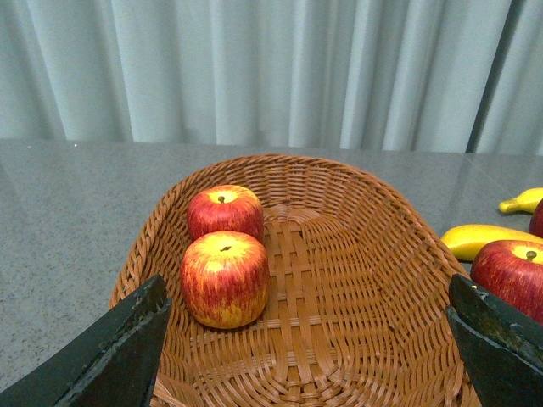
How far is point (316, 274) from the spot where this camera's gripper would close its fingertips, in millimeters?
221

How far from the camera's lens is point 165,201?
0.328 metres

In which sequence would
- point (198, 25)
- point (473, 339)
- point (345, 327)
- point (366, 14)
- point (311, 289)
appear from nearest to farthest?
point (473, 339) < point (345, 327) < point (311, 289) < point (366, 14) < point (198, 25)

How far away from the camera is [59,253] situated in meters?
0.357

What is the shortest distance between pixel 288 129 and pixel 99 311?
482 millimetres

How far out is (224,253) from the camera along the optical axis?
24.4 cm

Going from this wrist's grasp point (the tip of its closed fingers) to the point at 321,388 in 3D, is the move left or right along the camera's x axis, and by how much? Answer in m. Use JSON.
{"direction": "right", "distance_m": 0.024}

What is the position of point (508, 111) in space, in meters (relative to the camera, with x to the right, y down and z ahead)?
(0.436, -0.179, 0.617)

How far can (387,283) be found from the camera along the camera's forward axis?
295 millimetres

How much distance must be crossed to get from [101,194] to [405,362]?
0.426m

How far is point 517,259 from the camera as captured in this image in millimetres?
257

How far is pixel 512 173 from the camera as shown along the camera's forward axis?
0.565 meters

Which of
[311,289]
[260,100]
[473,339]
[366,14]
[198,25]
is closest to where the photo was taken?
[473,339]

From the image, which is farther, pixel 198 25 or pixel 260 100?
pixel 260 100

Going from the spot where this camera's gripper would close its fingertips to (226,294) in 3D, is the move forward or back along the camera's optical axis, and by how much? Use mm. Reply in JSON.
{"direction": "forward", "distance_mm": 129}

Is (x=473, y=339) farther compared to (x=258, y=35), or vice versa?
(x=258, y=35)

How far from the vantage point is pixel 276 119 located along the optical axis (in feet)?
2.188

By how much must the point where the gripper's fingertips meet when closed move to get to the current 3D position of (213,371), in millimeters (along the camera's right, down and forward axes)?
(-48, 90, 127)

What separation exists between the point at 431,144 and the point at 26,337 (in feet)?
2.256

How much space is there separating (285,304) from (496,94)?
0.578m

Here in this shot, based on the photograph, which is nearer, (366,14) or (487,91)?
(366,14)

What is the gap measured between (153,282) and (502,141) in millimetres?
759

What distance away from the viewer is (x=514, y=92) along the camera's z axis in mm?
600

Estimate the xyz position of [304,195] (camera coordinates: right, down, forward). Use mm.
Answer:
(40, -16, 419)

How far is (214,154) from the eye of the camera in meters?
0.607

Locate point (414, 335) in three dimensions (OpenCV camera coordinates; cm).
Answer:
(10.2, 9.1, 24.0)

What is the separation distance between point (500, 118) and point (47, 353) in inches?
29.54
